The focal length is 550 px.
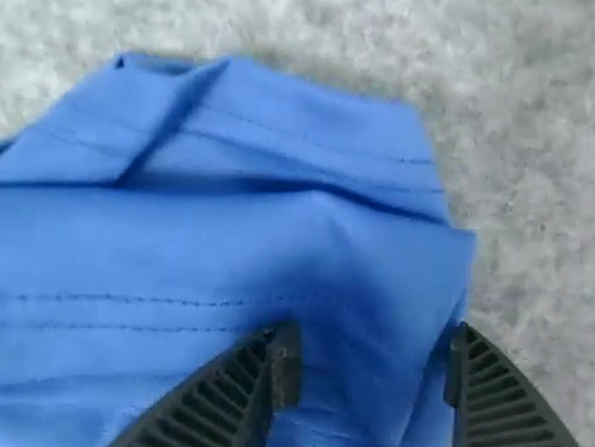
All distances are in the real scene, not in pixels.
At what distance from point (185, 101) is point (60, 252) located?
42 mm

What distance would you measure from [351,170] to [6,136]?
0.249 feet

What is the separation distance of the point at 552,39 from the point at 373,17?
46 mm

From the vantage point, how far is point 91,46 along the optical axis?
0.132m

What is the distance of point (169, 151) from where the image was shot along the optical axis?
0.126 m

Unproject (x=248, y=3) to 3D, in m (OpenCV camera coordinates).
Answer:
(-0.011, -0.052, 0.134)

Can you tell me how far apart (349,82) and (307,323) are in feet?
0.194

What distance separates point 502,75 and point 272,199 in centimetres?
6.7

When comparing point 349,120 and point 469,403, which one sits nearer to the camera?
point 469,403

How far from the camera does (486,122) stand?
0.455 feet

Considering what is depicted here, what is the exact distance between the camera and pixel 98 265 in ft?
0.404

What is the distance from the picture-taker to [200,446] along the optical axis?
90mm

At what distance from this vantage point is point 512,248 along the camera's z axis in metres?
0.141

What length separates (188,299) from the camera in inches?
4.91

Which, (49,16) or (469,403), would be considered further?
(49,16)

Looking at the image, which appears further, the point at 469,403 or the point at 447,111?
the point at 447,111

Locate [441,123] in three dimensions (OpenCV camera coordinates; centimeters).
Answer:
(3.6, -2.5, 13.8)

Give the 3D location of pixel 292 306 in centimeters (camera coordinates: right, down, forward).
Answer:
(-0.1, 1.9, 12.9)

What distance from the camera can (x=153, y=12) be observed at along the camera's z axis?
0.133m

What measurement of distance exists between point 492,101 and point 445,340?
6.1 cm

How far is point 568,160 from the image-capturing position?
14.1cm
